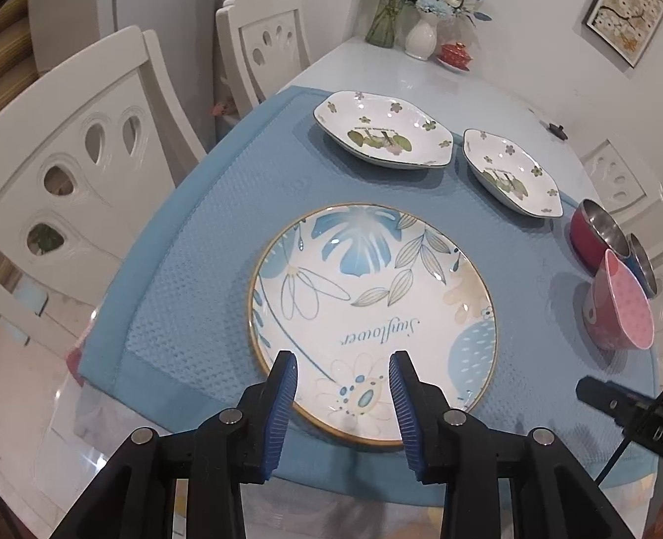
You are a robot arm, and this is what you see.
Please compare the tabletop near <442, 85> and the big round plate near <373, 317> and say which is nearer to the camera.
big round plate
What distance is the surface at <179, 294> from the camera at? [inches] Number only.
8.6
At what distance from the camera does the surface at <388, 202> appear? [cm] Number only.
31.2
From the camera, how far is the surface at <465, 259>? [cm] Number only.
25.4
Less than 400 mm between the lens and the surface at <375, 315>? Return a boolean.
True
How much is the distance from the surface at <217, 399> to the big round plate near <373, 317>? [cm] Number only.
13.1
